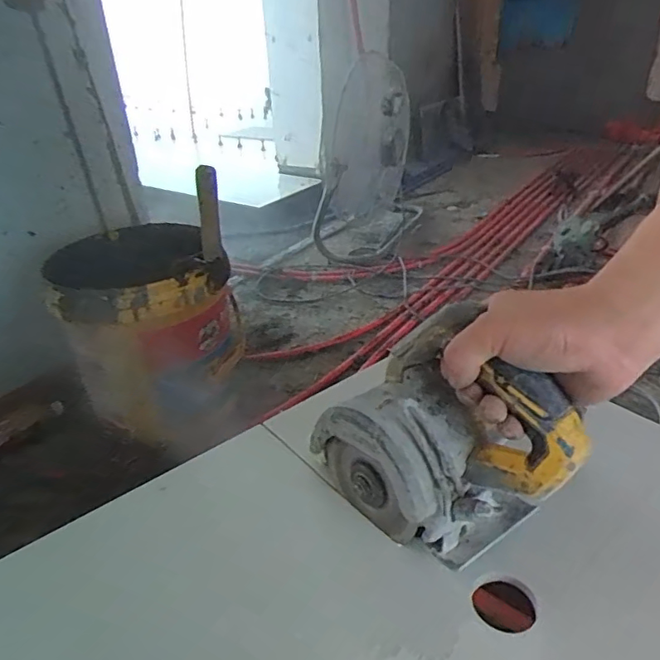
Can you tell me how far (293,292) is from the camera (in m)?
1.529

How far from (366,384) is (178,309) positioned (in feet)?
1.343

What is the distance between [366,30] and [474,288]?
4.326 ft

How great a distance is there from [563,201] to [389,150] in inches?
29.10

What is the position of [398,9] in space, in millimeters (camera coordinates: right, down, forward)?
(300, -1404, 2390)

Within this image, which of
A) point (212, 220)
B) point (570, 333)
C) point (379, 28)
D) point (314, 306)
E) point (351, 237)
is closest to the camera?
point (570, 333)

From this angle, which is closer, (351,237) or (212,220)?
(212,220)

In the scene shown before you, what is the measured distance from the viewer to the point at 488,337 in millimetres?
321

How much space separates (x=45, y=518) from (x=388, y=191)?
1.512 metres

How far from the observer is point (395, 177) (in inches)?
78.75

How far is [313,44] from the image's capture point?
2.086 meters

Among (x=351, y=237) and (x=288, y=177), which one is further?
(x=288, y=177)

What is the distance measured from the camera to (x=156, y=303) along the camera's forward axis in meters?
0.812

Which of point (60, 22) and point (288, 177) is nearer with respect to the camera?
point (60, 22)

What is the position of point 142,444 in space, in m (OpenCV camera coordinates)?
(-0.338, 0.207, 0.983)

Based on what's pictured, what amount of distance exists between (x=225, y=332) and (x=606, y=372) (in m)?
0.754

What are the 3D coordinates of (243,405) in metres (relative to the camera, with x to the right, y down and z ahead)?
(-0.170, 0.147, 1.072)

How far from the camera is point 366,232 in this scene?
1.900 metres

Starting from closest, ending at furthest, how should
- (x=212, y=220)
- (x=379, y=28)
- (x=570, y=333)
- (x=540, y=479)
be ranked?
(x=570, y=333)
(x=540, y=479)
(x=212, y=220)
(x=379, y=28)

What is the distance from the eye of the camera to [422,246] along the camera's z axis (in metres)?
1.827

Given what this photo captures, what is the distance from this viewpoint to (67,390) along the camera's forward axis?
42.56 inches

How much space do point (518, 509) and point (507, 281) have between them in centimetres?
118.0

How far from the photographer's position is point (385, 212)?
1944 mm
